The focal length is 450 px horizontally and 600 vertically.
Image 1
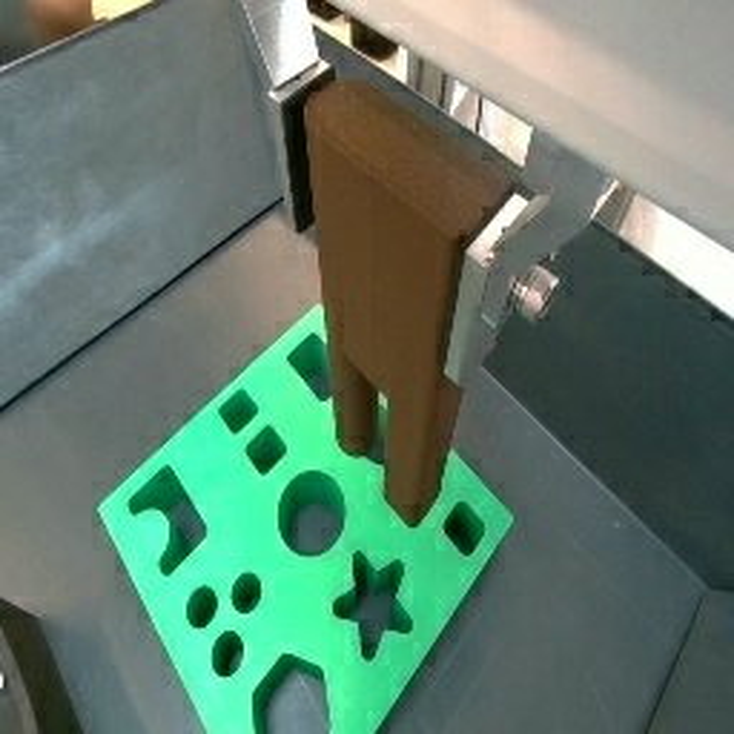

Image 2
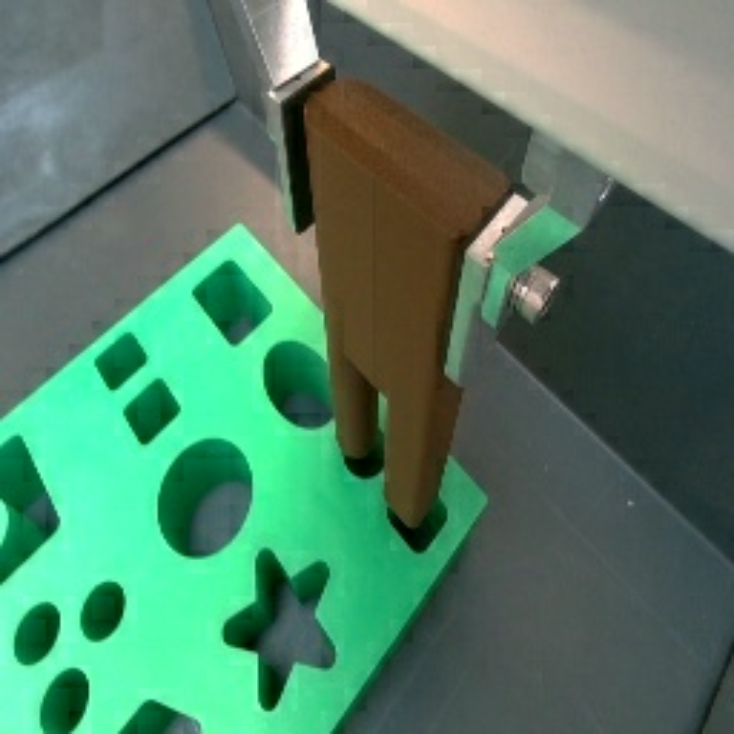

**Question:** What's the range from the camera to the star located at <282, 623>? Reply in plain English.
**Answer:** Approximately 26.7 cm.

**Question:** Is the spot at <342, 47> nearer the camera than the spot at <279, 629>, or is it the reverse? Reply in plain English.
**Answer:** The closer one is the spot at <279, 629>.

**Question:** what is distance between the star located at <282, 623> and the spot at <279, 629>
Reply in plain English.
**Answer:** That's roughly 0.3 cm.

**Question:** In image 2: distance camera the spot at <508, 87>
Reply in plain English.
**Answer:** About 7.6 cm.

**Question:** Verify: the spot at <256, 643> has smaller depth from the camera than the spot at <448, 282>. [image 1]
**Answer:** no

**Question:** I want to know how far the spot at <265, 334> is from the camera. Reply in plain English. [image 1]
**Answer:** Close to 49.0 cm.

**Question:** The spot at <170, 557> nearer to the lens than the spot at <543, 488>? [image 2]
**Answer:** yes

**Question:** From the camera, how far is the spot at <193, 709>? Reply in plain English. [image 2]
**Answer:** Roughly 20.8 cm from the viewpoint.

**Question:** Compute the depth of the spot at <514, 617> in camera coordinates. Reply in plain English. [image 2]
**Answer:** I'd say 27.0 cm.

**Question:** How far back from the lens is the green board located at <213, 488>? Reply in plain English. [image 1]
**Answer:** Its depth is about 35.8 cm.

